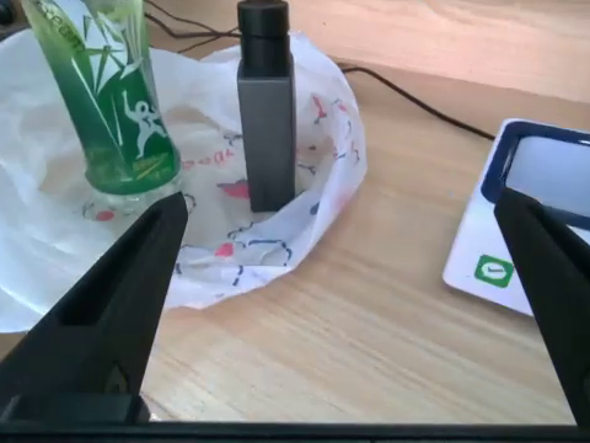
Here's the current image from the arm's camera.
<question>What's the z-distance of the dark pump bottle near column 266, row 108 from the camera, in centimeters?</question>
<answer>25.9cm</answer>
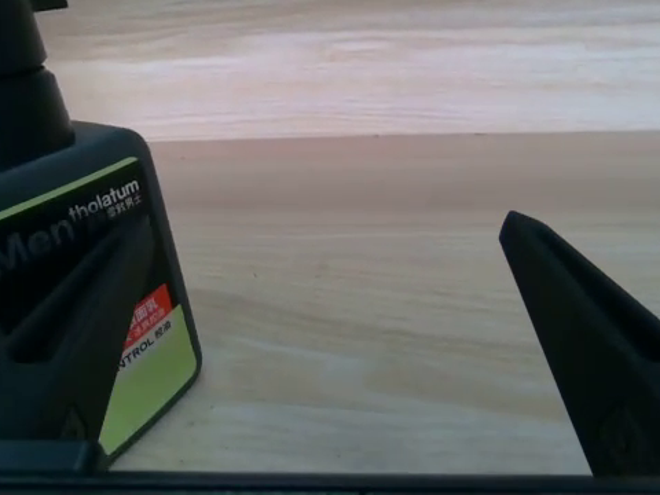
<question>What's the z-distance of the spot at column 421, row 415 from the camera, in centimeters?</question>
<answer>16.6cm</answer>
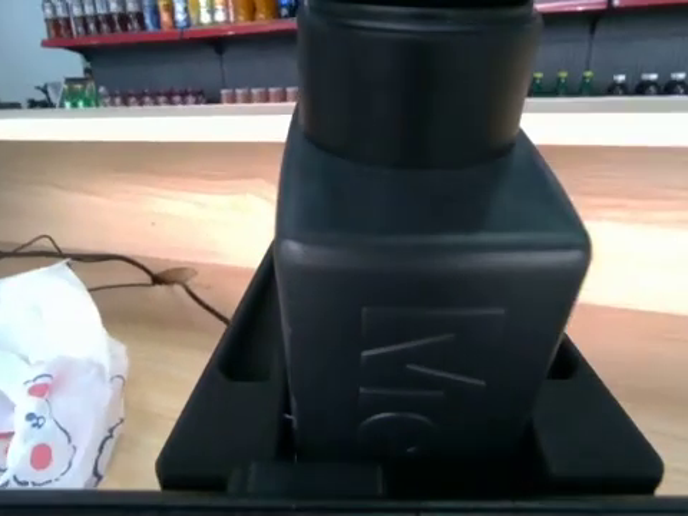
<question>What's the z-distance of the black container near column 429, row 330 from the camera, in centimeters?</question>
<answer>5.9cm</answer>
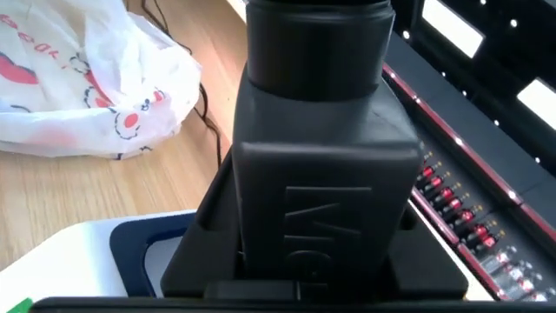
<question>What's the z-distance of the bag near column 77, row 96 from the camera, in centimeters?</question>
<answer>25.6cm</answer>
